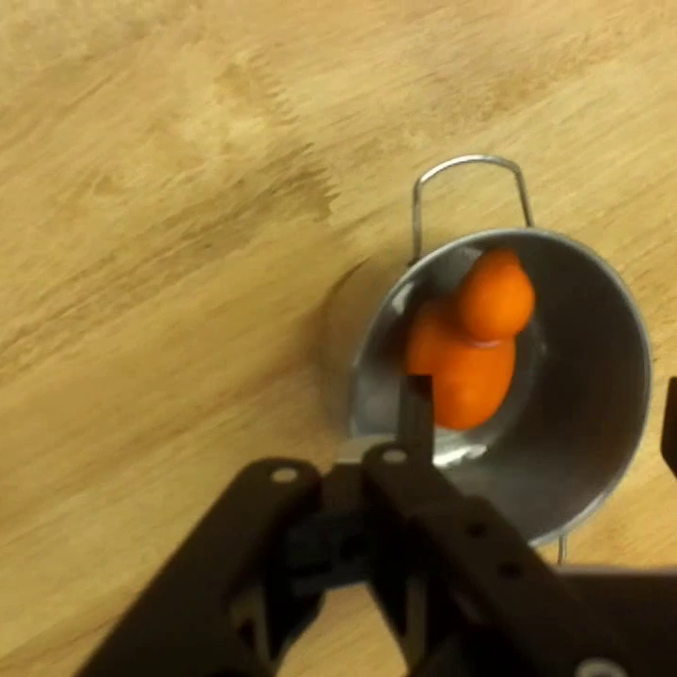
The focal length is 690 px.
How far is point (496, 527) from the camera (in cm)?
9.5
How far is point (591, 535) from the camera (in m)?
0.289
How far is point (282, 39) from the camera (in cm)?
23.0
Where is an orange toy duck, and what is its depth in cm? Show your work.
Pixel: (465, 327)
Opposite edges: (438, 425), (493, 249)
Apparent size = √((493 - 438)² + (425 - 249)²) = 184 px
Actual size ≈ 5.8 cm
Depth = focal length · actual size / apparent size = 690 · 5.8 / 184 = 21.8 cm
